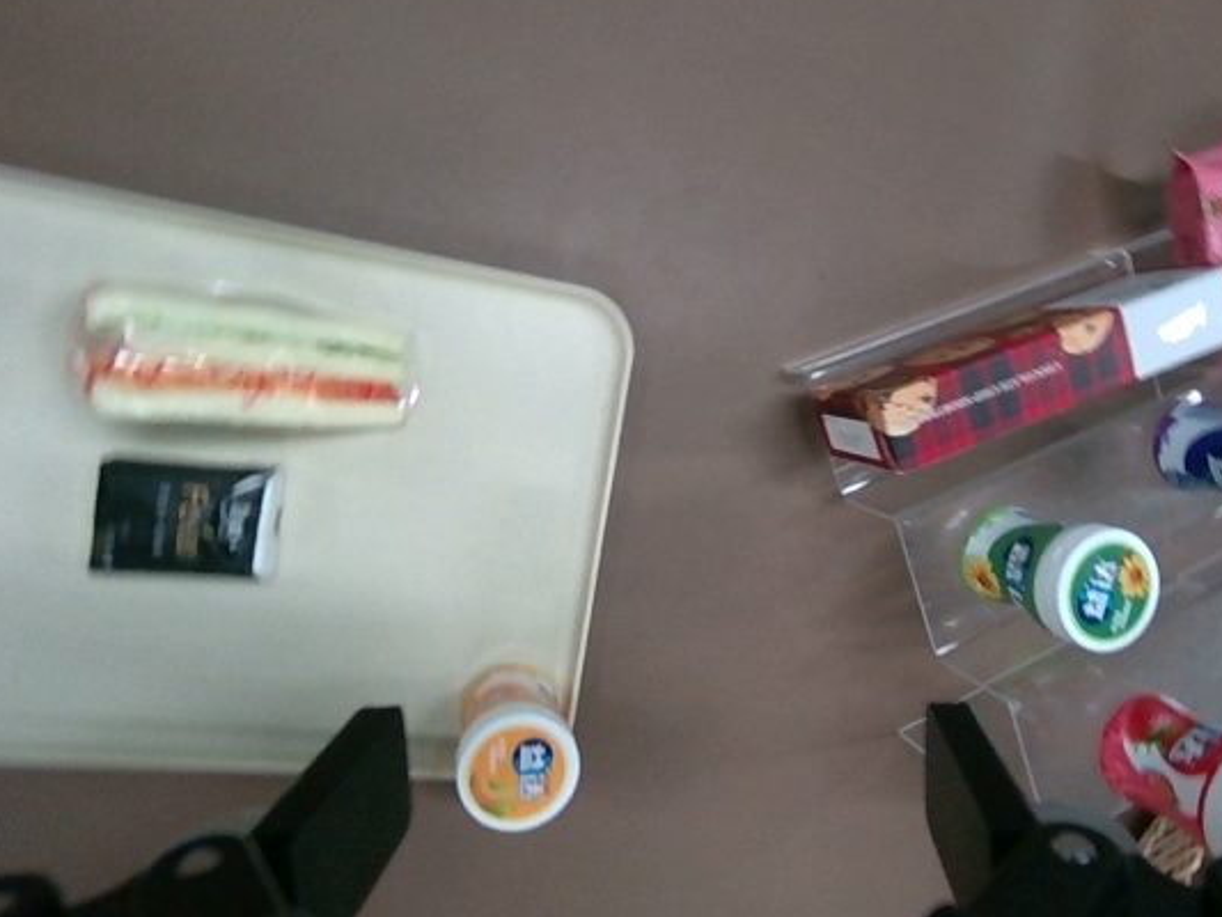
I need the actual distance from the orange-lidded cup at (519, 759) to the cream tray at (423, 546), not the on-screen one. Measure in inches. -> 5.0 inches.
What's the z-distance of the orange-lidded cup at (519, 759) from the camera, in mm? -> 400 millimetres.
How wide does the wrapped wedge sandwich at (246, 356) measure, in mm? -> 56 millimetres.
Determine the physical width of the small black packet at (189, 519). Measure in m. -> 0.051 metres.
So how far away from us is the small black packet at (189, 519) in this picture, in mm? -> 406 millimetres.
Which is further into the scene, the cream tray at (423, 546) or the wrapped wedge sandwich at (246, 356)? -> The cream tray.
